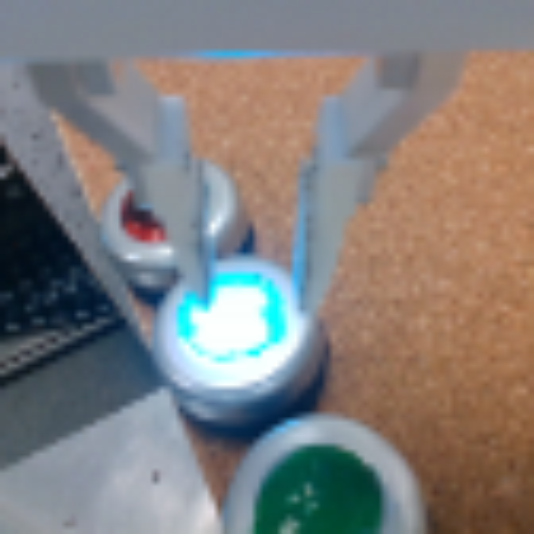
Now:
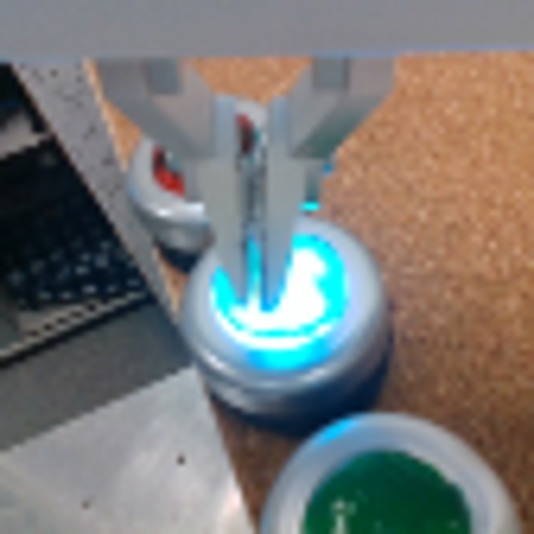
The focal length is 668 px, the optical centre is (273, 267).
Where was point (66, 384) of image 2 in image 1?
[40, 412]
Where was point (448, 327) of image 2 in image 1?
[372, 343]
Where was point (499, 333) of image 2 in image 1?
[413, 346]
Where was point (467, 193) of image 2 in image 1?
[388, 230]
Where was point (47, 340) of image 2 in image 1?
[20, 368]
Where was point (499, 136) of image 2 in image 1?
[413, 180]
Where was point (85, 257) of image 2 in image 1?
[55, 284]
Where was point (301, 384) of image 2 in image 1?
[253, 395]
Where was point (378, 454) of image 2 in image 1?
[311, 447]
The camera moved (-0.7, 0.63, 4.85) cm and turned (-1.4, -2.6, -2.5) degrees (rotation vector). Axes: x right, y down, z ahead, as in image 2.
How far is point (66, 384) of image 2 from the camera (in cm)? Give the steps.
In image 1: (40, 412)
Lens distortion: small
With the camera's turn undone = (40, 412) rotated by (1.4, 2.6, 2.5) degrees = (69, 384)
Disparity in x = 69 - 66 = 3 px, too small to triangulate
Depth ~ 163.1 cm
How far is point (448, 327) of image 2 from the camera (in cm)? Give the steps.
In image 1: (372, 343)
Lens distortion: small
With the camera's turn undone = (372, 343) rotated by (1.4, 2.6, 2.5) degrees = (400, 332)
Disparity in x = 400 - 448 = -48 px
Pixels from centre = 400 - 273 = 127 px
Depth = (focal length * move right - pixels from centre * move ahead) / disparity = (668 * (-0.7) - 127 * 4.85) / (-48) = (-467.6 - 615.95) / (-48) = -1083.55 / (-48) = 22.6 cm
